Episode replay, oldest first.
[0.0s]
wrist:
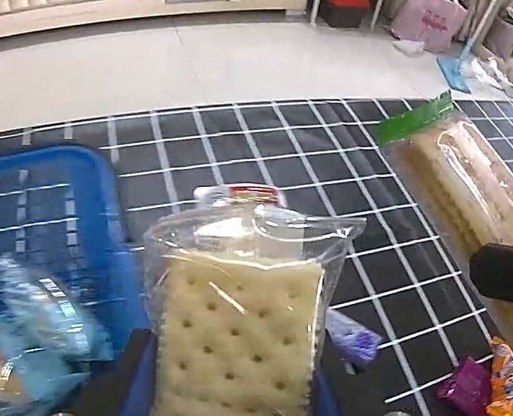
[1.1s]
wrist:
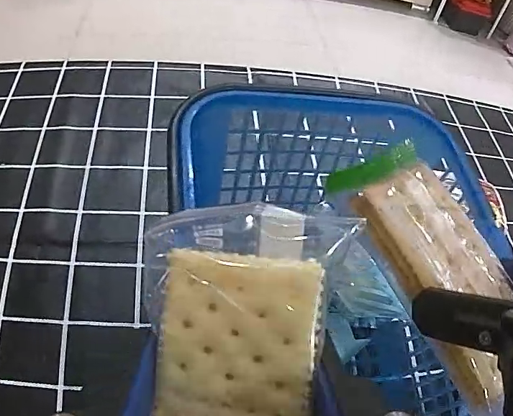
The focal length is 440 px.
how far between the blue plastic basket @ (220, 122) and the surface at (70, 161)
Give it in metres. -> 0.175 m
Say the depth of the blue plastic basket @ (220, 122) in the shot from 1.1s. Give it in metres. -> 0.254 m
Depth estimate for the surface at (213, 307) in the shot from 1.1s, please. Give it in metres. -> 0.105 m
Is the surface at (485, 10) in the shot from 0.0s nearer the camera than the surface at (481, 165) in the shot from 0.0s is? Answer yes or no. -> No
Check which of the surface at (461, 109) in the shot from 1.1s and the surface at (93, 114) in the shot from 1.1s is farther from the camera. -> The surface at (461, 109) in the shot from 1.1s
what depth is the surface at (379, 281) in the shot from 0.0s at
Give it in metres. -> 0.398 m
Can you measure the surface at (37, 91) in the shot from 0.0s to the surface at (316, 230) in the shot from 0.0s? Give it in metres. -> 1.337 m
